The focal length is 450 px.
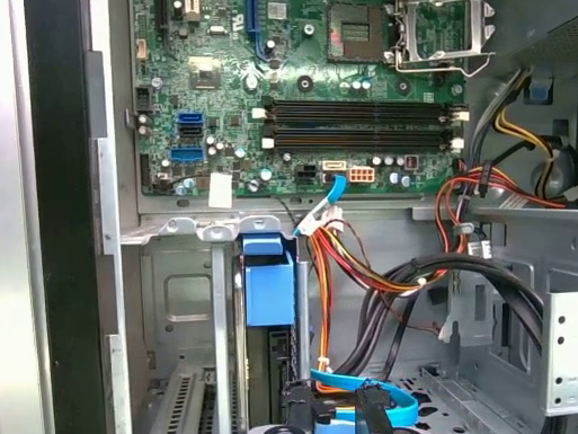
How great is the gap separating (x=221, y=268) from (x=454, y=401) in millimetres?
217

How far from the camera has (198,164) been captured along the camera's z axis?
0.325 metres

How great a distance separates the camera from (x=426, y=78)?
1.132ft

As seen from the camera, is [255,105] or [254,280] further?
[255,105]

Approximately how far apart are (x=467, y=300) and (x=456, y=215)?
66mm

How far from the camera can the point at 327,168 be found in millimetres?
333

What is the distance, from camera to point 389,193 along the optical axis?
0.351 m

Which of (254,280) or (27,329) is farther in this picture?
(27,329)

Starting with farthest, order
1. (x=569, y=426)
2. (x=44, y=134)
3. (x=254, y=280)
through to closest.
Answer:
(x=569, y=426), (x=254, y=280), (x=44, y=134)

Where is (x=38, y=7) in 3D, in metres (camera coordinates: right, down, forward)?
(-0.089, -0.074, 0.164)

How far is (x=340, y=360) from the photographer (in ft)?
1.166

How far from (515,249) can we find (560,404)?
0.354ft

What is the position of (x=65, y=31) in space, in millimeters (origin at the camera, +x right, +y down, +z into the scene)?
(-80, -67, 165)

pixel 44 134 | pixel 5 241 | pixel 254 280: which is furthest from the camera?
pixel 5 241

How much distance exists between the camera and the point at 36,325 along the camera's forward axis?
0.334 meters

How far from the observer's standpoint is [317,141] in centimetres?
33.0

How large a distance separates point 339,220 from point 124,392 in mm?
188

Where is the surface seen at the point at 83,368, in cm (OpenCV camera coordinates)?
(-7.9, 5.8, 16.9)

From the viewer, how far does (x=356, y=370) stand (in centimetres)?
29.1

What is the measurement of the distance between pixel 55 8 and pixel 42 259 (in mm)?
91

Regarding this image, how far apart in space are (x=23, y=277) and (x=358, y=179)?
260 millimetres

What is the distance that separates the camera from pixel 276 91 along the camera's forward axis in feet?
1.090
